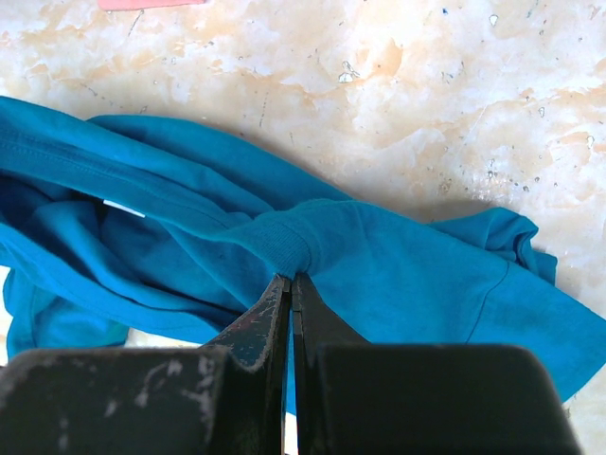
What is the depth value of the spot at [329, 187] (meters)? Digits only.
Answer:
0.218
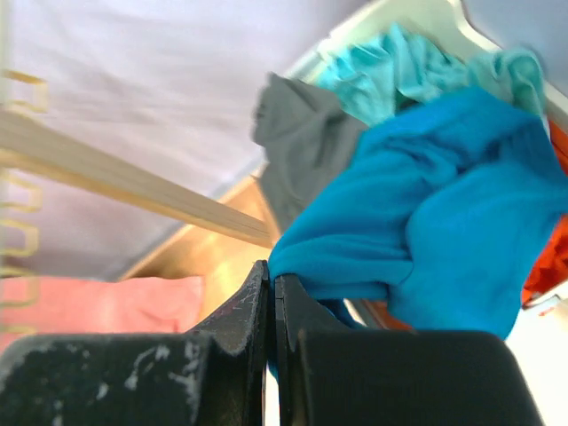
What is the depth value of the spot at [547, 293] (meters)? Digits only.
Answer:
0.262
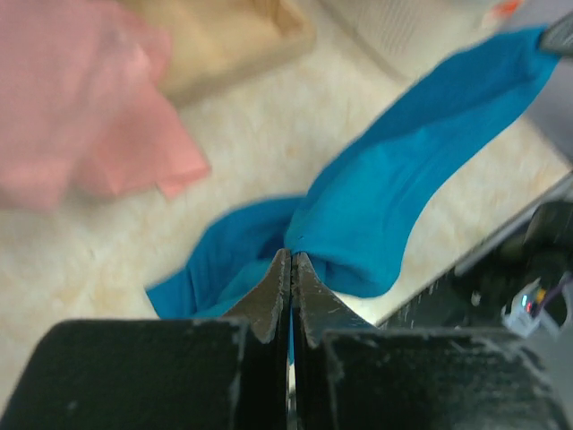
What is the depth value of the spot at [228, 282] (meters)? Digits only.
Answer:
0.423
